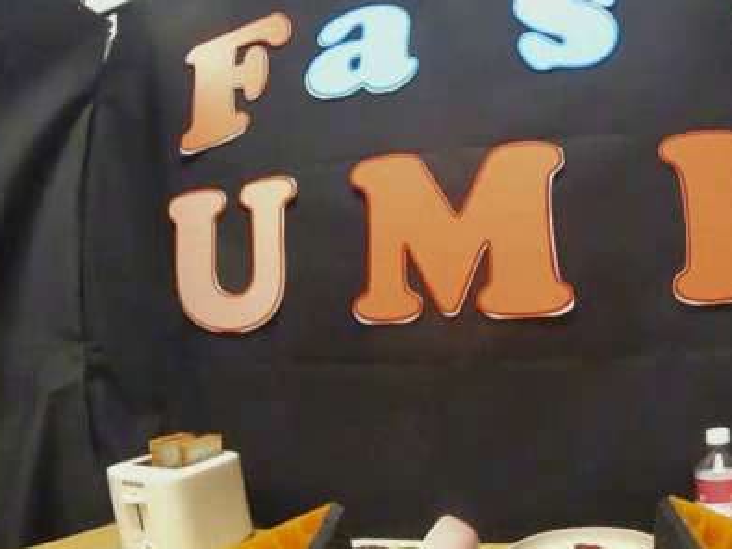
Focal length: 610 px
Tell me which of point column 173, row 12 and point column 592, row 262 sits nearer to the lens.
a. point column 173, row 12
b. point column 592, row 262
Answer: b
Range to point column 454, row 65?
a. 359.2 cm
b. 235.0 cm
c. 153.7 cm
d. 100.5 cm
Answer: d
what is distance of point column 189, row 162 to the camera
a. 284.0 cm
b. 73.9 cm
c. 181.3 cm
d. 115.8 cm
Answer: d
I want to know how far point column 8, row 153 is from point column 592, row 262.
a. 406.9 cm
b. 212.5 cm
c. 111.0 cm
d. 779.3 cm
Answer: c
What's the camera's distance to point column 351, row 436?
a. 32.1 cm
b. 92.6 cm
c. 54.5 cm
Answer: b
Depth estimate for point column 8, row 153, please.
a. 266.2 cm
b. 166.9 cm
c. 104.7 cm
Answer: c
depth of point column 490, row 255
a. 41.4 cm
b. 90.6 cm
Answer: b
